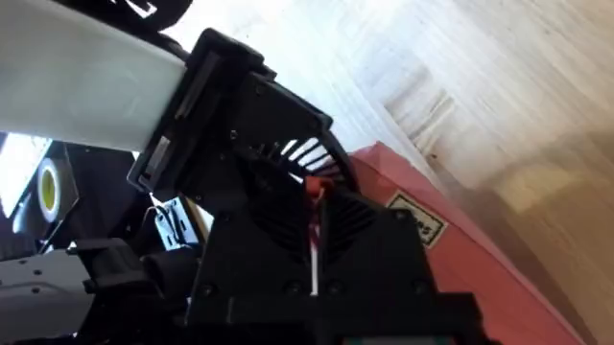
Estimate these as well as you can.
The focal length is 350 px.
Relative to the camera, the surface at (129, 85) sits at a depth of 16.6 cm.
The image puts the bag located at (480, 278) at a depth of 20.5 cm.
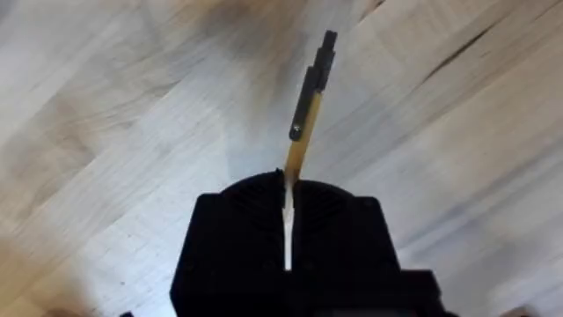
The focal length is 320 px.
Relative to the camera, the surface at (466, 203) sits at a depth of 26.9 cm.
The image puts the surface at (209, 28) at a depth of 20.1 cm.
